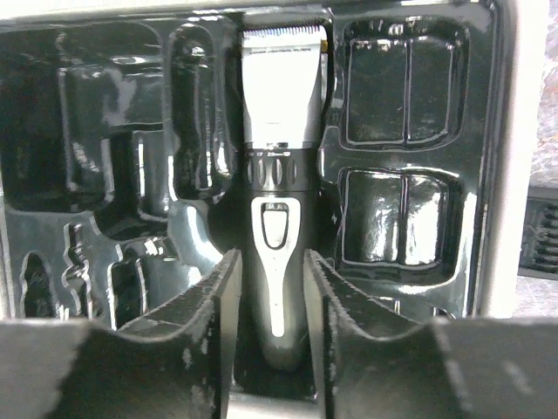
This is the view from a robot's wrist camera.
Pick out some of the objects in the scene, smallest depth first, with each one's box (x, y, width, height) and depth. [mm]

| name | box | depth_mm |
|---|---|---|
| black silver hair clipper | [242, 25, 85, 345] | 161 |
| black plastic tray | [0, 0, 510, 329] | 199 |

